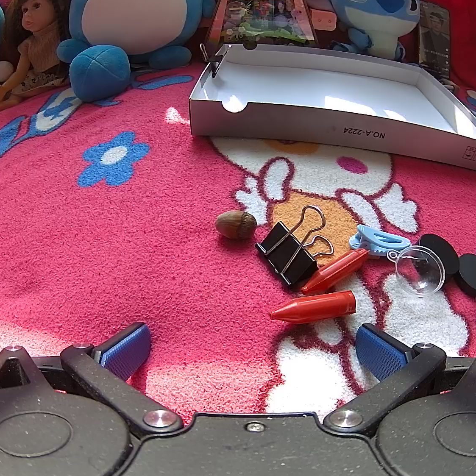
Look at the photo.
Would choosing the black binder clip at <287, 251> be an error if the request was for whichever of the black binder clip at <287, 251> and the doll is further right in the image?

no

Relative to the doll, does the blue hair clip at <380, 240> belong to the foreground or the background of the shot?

the foreground

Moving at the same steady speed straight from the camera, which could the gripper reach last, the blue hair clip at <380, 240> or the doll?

the doll

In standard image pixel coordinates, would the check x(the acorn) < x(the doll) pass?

no

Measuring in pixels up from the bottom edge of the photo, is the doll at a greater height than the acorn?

yes

